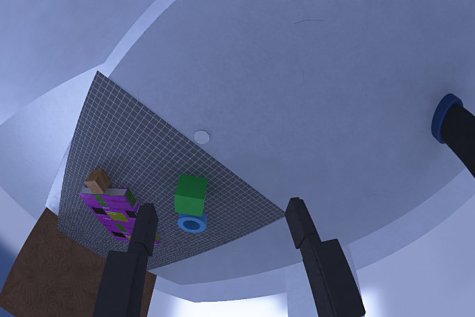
**Question:** By how much should the gripper move forward to bring its tips level with the cube near column 97, row 181? (Unit: centimeters) Answer in a sentence.
**Answer:** The along-axis distance from the fingertips to the cube near column 97, row 181 works out to 12.3 cm.

**Question:** how far is the book near column 115, row 211 off the gripper centerline, left or right? (Unit: centimeters) Answer in a sentence.
**Answer:** The sideways correction needed to align the end effector with the book near column 115, row 211 is 19.4 cm left.

**Question:** Would the gripper have to move left or right to meet the roll of tape near column 192, row 224? Answer in a sentence.
**Answer:** With the gripper as reference, the roll of tape near column 192, row 224 sits to the left.

**Question:** How far would my fingertips travel in a straight line to get to the block near column 190, row 195? (Unit: centimeters) Answer in a sentence.
**Answer:** The gap from the gripper tips to the block near column 190, row 195 is around 12.3 cm.

